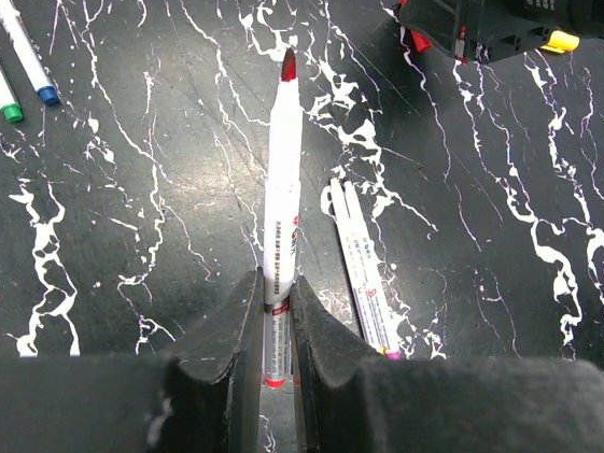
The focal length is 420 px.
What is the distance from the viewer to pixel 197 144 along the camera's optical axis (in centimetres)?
27.7

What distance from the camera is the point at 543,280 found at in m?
0.333

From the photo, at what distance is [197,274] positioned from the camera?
27.3cm

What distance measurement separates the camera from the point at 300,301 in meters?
0.116

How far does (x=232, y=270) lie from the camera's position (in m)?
0.278

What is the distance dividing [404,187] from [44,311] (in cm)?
25.2

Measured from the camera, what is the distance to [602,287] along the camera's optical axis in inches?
13.58

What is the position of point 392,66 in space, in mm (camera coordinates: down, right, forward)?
(-117, 66, 311)

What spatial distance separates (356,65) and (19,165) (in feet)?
0.765

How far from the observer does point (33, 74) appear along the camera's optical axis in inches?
9.73

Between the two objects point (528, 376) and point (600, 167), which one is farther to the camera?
point (600, 167)

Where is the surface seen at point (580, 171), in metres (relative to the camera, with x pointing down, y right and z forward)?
(-0.044, 0.222, 0.345)

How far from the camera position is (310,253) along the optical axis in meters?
0.291

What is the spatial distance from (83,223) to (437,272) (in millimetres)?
245

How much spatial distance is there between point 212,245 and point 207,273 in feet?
0.061

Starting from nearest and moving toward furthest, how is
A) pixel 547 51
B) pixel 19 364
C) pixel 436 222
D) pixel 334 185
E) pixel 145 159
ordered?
1. pixel 19 364
2. pixel 145 159
3. pixel 334 185
4. pixel 436 222
5. pixel 547 51

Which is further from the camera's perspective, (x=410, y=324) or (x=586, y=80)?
(x=586, y=80)

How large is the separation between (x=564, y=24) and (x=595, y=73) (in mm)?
197

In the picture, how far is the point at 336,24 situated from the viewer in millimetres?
303

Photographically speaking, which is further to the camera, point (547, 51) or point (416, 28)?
point (547, 51)

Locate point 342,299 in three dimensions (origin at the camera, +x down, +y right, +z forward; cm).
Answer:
(5.1, 2.8, 29.5)

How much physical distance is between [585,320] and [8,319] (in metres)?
0.413

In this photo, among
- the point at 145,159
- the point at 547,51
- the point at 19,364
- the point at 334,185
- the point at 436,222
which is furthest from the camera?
the point at 547,51
